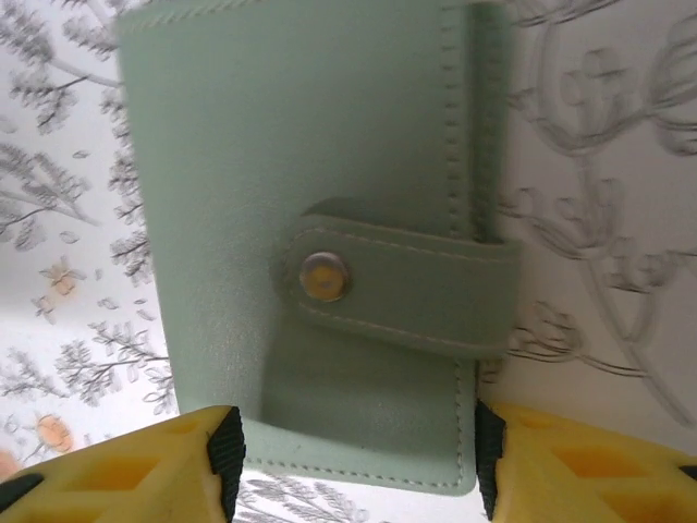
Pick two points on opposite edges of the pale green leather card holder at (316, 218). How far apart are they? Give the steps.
Actual size ≈ 7.8 cm
Edges: (153, 254), (502, 237)
Apparent size = sqrt((502 - 153)^2 + (254 - 237)^2) = 349 px
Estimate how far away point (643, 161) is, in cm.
7.3
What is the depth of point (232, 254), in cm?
9.1
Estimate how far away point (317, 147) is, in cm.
8.0
